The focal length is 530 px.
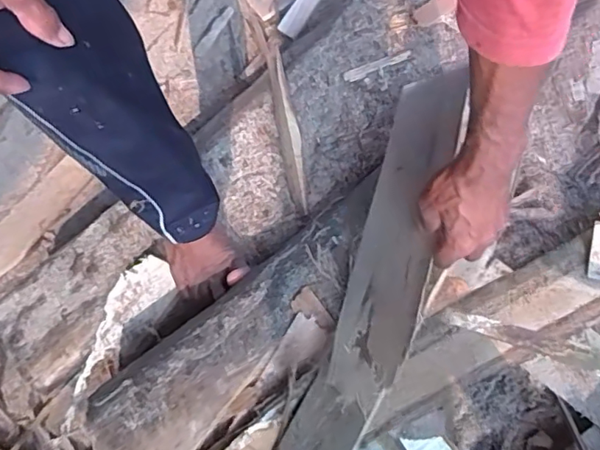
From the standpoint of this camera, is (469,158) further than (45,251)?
No

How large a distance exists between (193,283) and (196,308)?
1.41 inches

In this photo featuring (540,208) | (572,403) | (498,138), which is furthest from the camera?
(540,208)

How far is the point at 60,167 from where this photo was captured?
111.9 cm

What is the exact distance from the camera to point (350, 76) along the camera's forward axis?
83.5 centimetres

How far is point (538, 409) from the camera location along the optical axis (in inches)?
21.92

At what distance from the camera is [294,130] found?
32.41 inches

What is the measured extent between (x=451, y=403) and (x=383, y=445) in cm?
8.6

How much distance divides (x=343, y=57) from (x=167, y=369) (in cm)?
52.6

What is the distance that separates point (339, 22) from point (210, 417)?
632 millimetres

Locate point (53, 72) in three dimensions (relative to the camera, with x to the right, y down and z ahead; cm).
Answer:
(-20.0, -13.0, 48.3)

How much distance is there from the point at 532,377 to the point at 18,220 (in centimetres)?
96.2

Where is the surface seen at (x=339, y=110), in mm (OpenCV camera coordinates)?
(65, -180, 823)

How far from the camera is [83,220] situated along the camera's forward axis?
1095mm

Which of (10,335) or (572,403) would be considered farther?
(10,335)

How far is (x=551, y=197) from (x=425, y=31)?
14.34 inches

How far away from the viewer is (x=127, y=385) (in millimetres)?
679

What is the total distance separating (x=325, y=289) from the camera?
65.2cm

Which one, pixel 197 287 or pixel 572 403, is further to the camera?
pixel 197 287

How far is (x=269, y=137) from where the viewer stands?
84.8 cm

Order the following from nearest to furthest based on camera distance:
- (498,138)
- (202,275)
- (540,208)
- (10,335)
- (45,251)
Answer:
(498,138)
(540,208)
(202,275)
(10,335)
(45,251)

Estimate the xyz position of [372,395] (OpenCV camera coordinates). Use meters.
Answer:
(0.074, 0.165, 0.522)

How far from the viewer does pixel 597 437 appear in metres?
0.518
